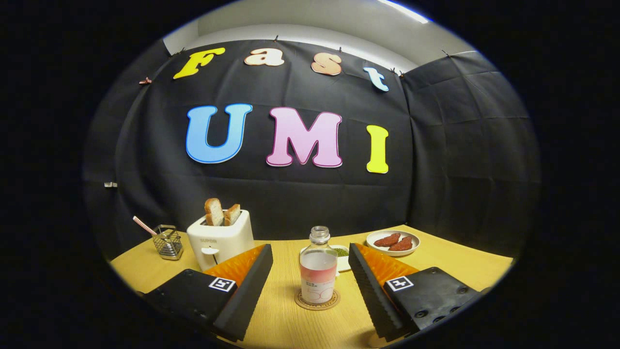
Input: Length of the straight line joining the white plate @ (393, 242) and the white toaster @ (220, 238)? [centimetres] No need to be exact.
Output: Taking depth into account, the white plate @ (393, 242) and the white toaster @ (220, 238) are 52 cm apart.
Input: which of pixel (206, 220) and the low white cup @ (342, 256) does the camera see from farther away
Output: Depth comparison of pixel (206, 220) and the low white cup @ (342, 256): the farther is the low white cup @ (342, 256).
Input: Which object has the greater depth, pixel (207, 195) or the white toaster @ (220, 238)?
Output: Comparing pixel (207, 195) with the white toaster @ (220, 238), the object at greater depth is pixel (207, 195).
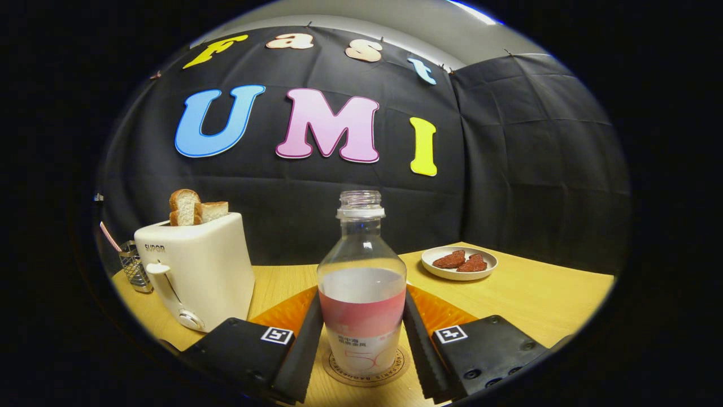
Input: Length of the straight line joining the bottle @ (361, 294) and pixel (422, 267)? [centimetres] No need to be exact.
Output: Taking depth into account, the bottle @ (361, 294) and pixel (422, 267) are 37 cm apart.
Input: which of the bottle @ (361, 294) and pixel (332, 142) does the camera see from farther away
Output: Depth comparison of the bottle @ (361, 294) and pixel (332, 142): the farther is pixel (332, 142).
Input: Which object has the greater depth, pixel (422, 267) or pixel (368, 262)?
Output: Comparing pixel (422, 267) with pixel (368, 262), the object at greater depth is pixel (422, 267).
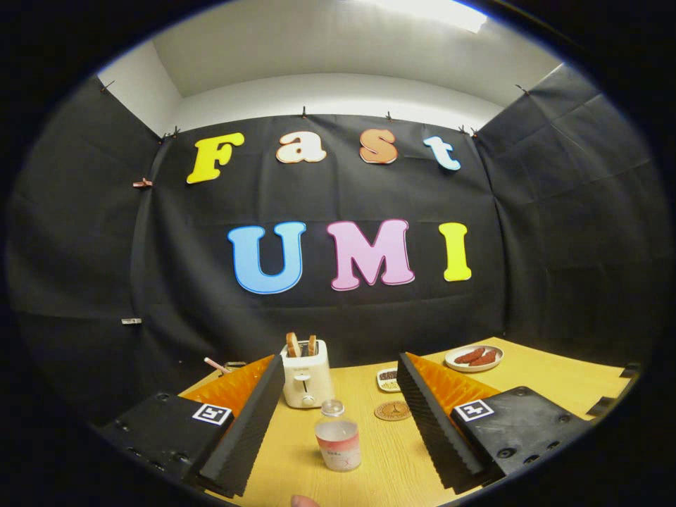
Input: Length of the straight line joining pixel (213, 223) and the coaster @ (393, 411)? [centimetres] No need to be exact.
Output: Taking depth into account, pixel (213, 223) and the coaster @ (393, 411) are 95 cm apart.
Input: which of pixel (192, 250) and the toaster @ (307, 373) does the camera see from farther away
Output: Depth comparison of pixel (192, 250) and the toaster @ (307, 373): the farther is pixel (192, 250).
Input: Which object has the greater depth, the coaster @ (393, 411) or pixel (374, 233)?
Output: Comparing the coaster @ (393, 411) with pixel (374, 233), the object at greater depth is pixel (374, 233).
